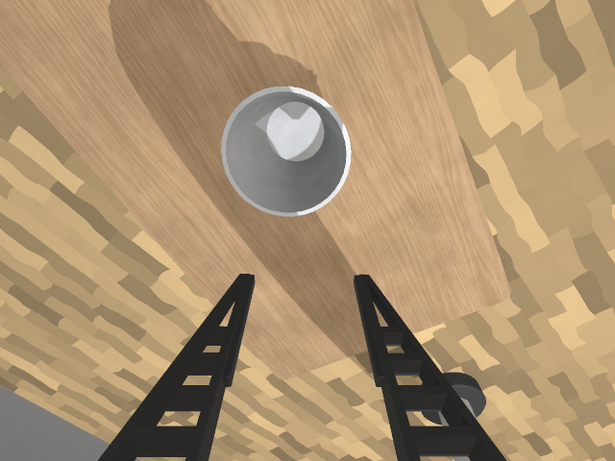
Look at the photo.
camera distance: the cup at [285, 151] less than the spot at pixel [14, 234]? Yes
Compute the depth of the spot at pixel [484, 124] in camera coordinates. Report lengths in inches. 11.1in
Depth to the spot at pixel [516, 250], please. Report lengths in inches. 13.4in
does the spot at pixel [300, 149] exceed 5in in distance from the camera Yes
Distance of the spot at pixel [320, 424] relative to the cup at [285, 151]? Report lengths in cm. 44.0cm
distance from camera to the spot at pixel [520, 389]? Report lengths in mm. 445mm
